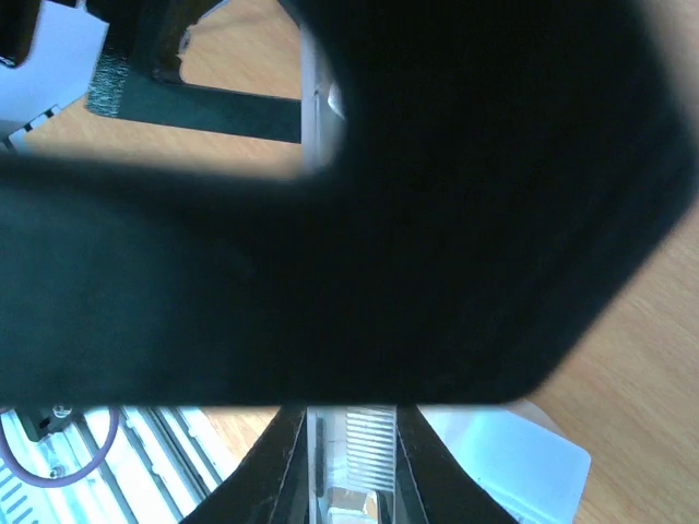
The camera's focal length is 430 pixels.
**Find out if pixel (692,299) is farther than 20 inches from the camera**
nope

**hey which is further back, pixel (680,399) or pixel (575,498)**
pixel (680,399)

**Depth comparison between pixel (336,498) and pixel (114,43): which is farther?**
pixel (114,43)

